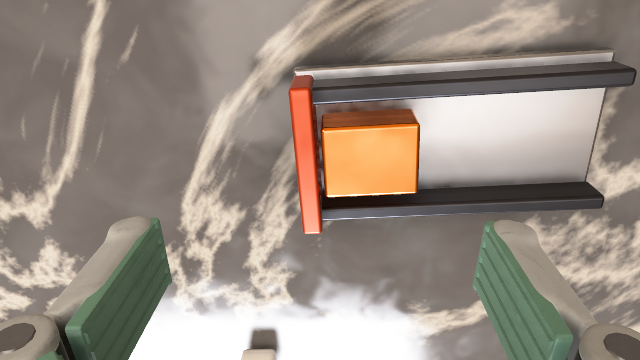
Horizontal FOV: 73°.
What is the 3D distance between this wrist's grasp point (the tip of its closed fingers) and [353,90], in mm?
86

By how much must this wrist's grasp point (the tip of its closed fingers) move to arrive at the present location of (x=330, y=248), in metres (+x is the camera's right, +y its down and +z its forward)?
(0.006, 0.021, 0.136)

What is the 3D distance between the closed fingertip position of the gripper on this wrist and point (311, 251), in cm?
13.9

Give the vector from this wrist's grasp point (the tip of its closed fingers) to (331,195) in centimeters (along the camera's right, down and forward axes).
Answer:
(0.5, -1.4, 7.5)

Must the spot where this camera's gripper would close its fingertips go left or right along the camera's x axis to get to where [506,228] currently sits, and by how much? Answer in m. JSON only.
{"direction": "right", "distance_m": 0.052}

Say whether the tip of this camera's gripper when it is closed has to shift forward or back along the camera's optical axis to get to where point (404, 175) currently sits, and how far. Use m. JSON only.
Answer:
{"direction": "forward", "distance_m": 0.069}

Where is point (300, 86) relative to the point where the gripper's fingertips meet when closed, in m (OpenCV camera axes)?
(-0.009, -0.062, 0.053)

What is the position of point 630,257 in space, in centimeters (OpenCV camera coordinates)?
(19.0, 4.8, 26.6)

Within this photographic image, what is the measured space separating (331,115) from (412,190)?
0.174 feet

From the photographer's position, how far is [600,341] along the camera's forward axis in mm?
86

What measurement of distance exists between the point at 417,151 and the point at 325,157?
0.139 feet

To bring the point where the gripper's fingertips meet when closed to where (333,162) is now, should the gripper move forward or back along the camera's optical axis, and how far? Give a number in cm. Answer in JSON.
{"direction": "forward", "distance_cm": 6.7}

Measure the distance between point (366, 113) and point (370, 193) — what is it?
0.039 m

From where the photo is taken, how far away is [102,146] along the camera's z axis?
244mm

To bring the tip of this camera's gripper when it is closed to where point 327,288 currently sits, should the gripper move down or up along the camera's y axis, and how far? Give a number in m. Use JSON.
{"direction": "down", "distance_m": 0.049}

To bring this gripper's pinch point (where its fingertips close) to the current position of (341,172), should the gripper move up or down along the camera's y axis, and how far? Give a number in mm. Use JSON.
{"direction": "up", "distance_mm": 25}

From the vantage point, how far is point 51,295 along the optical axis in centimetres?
29.5

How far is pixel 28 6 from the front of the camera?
0.694ft

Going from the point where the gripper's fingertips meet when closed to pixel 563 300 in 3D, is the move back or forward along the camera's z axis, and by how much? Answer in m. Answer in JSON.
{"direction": "back", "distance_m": 0.038}

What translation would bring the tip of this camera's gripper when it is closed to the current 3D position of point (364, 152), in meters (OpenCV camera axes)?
(0.020, -0.035, 0.065)
